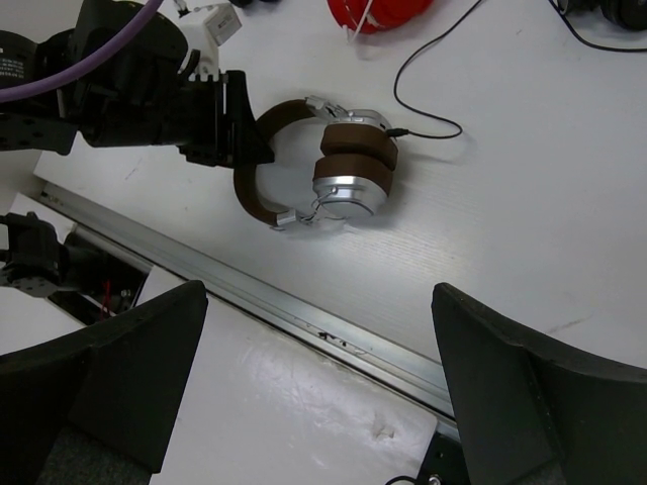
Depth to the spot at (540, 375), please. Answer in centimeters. 7.2 centimeters
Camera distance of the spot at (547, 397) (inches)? 2.7 inches
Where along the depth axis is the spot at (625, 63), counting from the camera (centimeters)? 35.8 centimeters
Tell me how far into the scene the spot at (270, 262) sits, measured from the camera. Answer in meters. 0.470 meters
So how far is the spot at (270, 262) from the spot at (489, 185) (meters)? 0.255 meters
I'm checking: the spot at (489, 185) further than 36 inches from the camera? Nope
